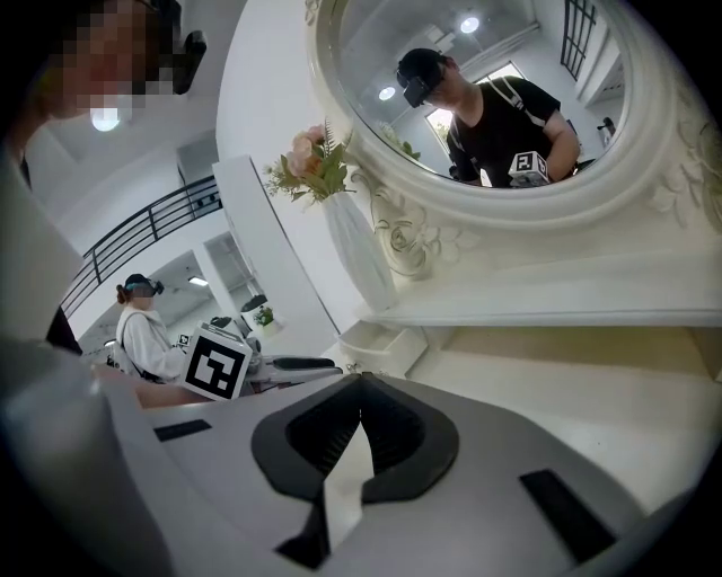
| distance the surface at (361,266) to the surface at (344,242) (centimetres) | 4.5 |
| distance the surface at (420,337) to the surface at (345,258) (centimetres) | 17.1 |
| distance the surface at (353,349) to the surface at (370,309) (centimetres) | 8.2 |
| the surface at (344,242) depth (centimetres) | 25.5 |
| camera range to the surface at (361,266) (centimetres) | 26.3 |
